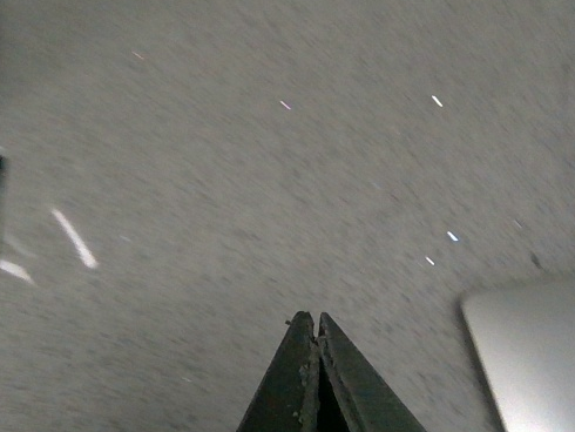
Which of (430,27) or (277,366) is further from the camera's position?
(430,27)

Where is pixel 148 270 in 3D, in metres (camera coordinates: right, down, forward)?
(-0.093, 0.036, 0.306)

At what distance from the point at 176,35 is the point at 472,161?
0.872ft

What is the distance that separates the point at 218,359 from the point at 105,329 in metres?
0.08

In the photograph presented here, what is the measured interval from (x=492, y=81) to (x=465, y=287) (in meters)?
0.18

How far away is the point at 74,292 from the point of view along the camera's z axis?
29.9 cm

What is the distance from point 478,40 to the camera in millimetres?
404

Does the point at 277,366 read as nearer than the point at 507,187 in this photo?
Yes

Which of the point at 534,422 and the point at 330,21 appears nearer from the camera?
the point at 534,422

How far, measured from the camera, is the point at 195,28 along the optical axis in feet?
1.36

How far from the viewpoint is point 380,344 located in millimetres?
282

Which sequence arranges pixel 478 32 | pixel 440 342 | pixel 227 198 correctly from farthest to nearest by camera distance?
pixel 478 32 → pixel 227 198 → pixel 440 342

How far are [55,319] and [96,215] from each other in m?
0.08

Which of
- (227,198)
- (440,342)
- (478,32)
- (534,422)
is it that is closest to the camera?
(534,422)

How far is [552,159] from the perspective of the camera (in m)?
0.35

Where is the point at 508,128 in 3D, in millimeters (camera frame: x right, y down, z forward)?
(164, -65, 359)

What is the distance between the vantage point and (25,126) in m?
0.36

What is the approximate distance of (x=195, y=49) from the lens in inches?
15.81

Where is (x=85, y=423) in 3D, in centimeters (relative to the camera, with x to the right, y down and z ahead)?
(-11.9, 12.1, 26.0)

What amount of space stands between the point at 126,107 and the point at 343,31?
194mm

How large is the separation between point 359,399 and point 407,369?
0.726 ft

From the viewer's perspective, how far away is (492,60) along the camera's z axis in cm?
39.3

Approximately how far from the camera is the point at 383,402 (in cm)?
7.1
